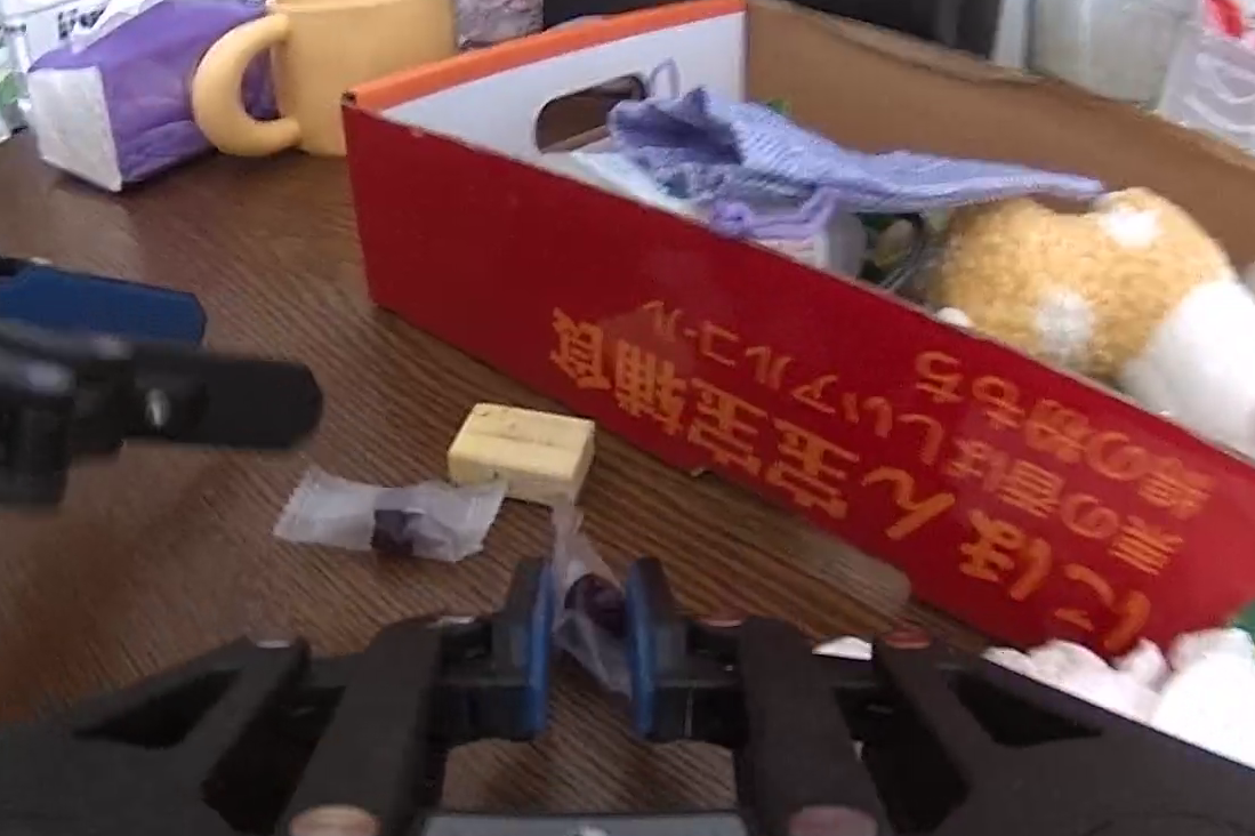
What's the length of the vector from the purple cloth seen at <732, 155> to the small yellow block seen at <541, 455>? Measure in cm. Leave out the unit.
Answer:
8.6
How wide is the small yellow block seen at <541, 455> from the gripper's point of view? Measure in cm. Leave out the unit.
Answer:
2.3
How far does the plush toy seen at <1126, 295> lie from the point of view of this shot? Measure in cm. Leave out the unit.
Answer:
20.4
The small yellow block seen at <541, 455> — how long is it? Measure in cm. Leave out the unit.
Answer:
3.3
